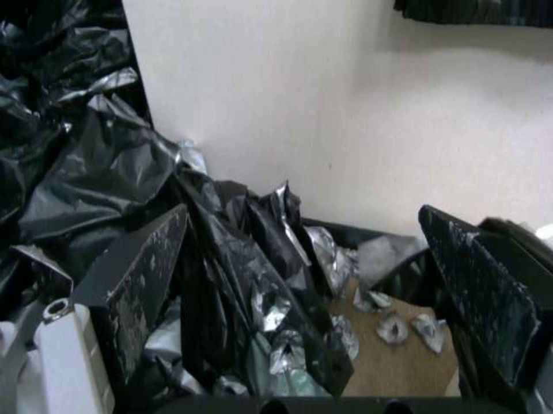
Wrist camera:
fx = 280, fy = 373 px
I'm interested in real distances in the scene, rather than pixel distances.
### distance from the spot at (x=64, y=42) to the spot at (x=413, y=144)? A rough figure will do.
606 millimetres

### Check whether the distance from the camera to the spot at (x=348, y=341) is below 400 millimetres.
no

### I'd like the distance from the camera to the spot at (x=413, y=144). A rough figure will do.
489 millimetres

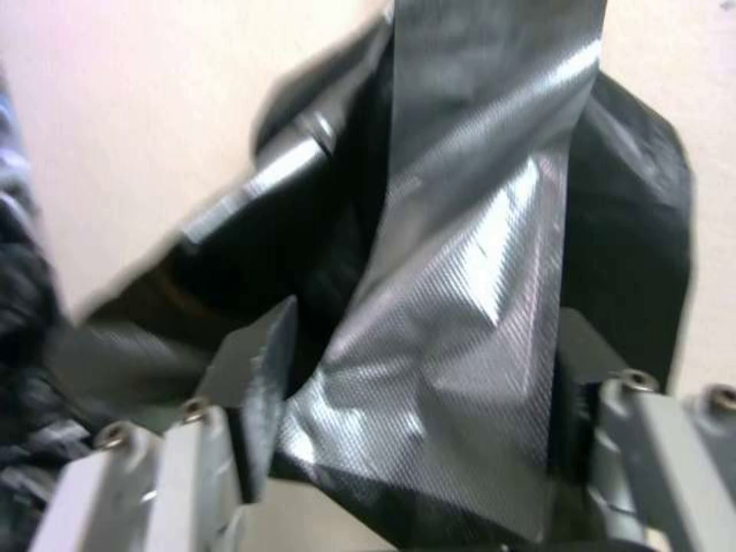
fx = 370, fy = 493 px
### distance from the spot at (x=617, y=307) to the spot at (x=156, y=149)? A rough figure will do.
453 millimetres

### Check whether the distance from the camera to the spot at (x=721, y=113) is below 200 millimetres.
no

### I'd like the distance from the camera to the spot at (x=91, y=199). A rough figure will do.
482 millimetres

